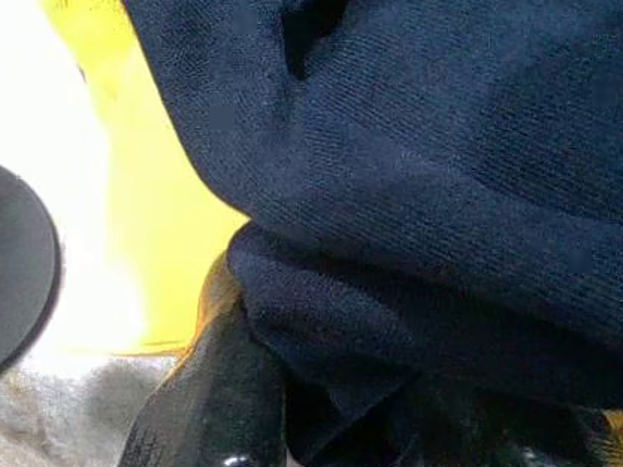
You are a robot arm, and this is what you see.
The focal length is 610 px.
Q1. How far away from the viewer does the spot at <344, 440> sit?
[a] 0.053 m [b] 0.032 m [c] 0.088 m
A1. c

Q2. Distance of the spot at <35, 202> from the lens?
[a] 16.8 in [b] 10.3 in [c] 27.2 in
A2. c

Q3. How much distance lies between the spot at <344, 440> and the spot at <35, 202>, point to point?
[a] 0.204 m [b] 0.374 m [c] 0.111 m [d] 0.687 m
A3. d

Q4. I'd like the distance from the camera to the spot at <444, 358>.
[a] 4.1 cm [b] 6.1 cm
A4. b

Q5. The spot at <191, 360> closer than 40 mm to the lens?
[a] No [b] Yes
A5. a

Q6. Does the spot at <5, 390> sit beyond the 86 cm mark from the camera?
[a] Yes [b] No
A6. b

